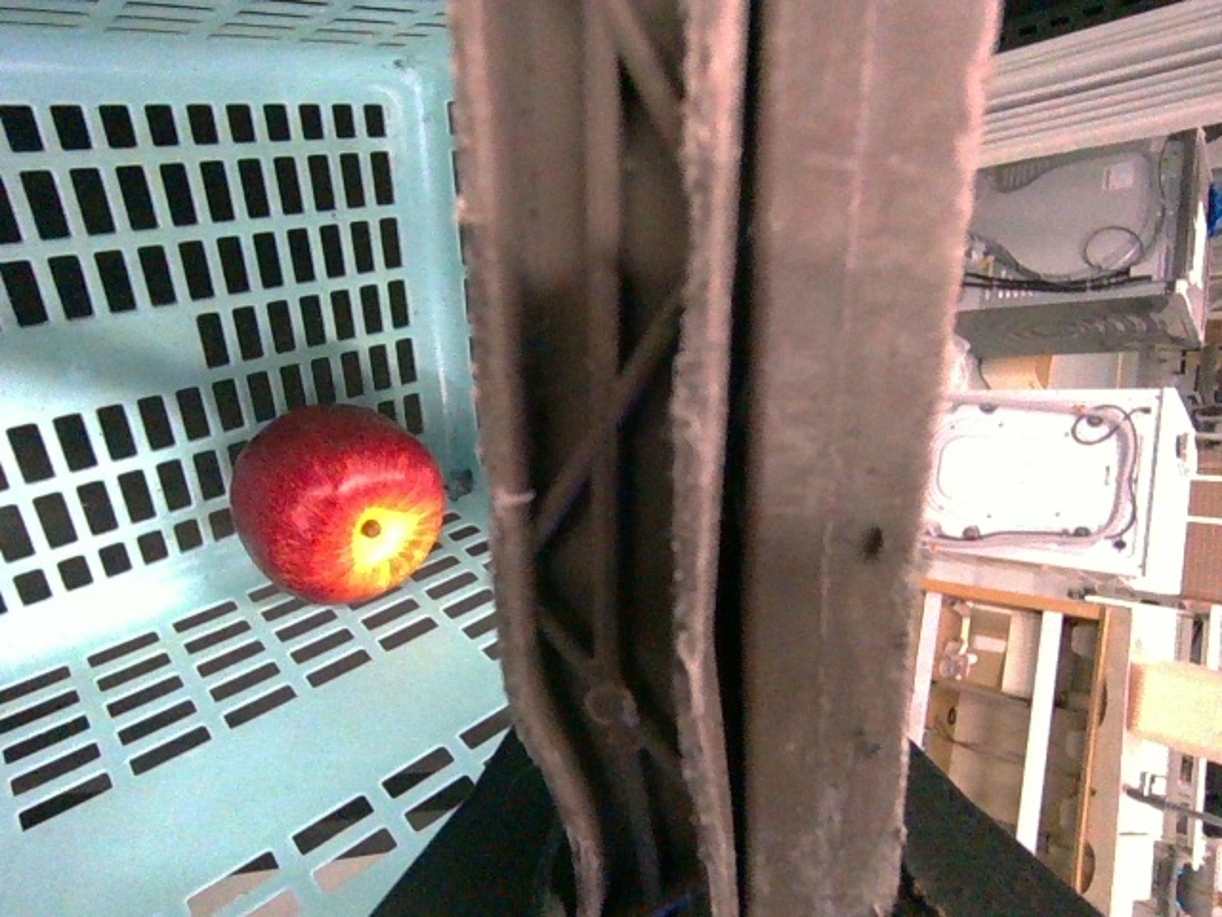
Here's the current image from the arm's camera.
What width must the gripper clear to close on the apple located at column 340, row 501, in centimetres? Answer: It measures about 7.1 centimetres.
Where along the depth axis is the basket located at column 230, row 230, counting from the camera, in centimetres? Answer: That's 26.8 centimetres.
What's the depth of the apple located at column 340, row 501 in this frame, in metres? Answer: About 0.255 metres.
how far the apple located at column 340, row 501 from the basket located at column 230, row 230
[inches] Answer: About 4.2 inches apart.
